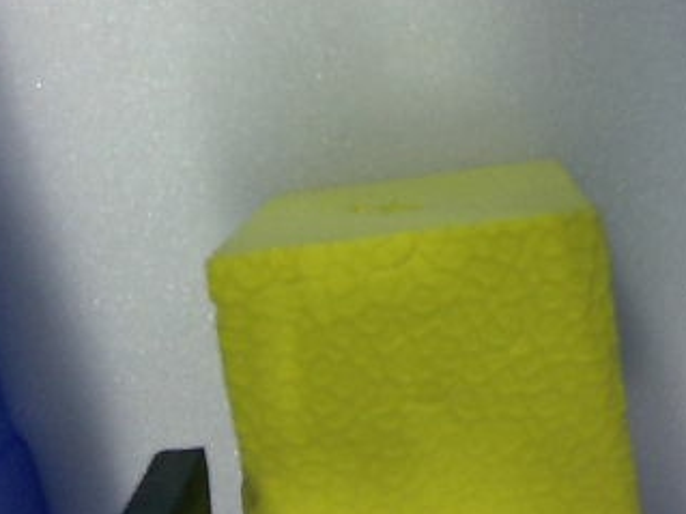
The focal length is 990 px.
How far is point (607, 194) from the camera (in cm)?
20.4
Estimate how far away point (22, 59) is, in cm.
20.2
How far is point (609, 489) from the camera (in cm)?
14.5
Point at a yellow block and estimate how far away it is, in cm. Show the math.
Location: (416, 330)
Opposite edges: (234, 425), (620, 375)
Apparent span = sqrt((620 - 234)^2 + (425 - 375)^2) = 389 px
Actual span ≈ 5.7 cm
Depth = focal length * actual span / apparent span = 990 * 5.7 / 389 = 14.5 cm
